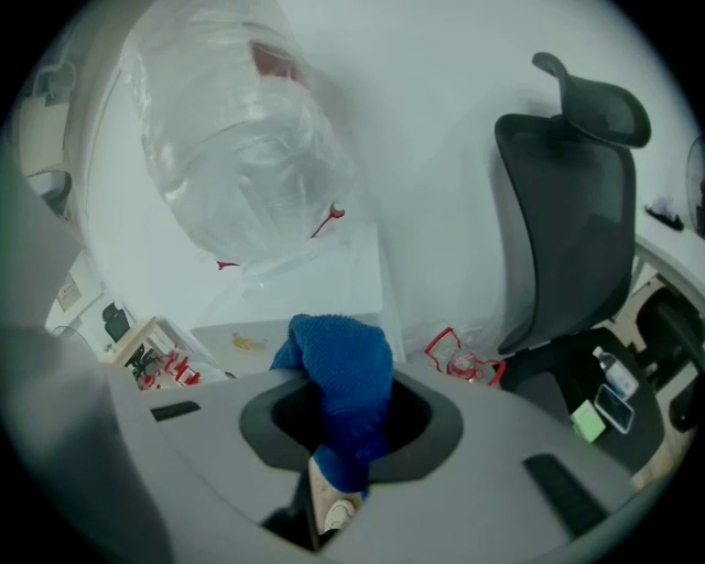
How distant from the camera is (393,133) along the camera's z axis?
9.35 inches

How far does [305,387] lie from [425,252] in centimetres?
35.0

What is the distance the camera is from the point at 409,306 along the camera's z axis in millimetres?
426

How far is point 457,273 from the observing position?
0.363m

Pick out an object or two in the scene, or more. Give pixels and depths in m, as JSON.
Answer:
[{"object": "blue cloth", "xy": [350, 368], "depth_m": 0.069}]

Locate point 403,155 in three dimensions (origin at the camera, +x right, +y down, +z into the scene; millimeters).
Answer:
(90, -223, 255)

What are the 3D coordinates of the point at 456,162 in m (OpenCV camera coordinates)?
(0.191, -0.217, 0.244)

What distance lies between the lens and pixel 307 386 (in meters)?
0.069

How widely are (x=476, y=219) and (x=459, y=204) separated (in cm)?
5.3

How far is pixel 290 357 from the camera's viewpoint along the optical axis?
88 mm

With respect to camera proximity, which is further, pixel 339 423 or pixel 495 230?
pixel 495 230

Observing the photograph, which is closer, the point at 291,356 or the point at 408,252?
the point at 291,356

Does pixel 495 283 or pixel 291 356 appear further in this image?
pixel 495 283

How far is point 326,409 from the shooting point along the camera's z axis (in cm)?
6.7

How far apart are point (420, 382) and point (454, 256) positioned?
350 millimetres

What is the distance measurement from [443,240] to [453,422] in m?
0.352

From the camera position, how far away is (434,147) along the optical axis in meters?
0.237

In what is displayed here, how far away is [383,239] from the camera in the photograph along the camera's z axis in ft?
1.120
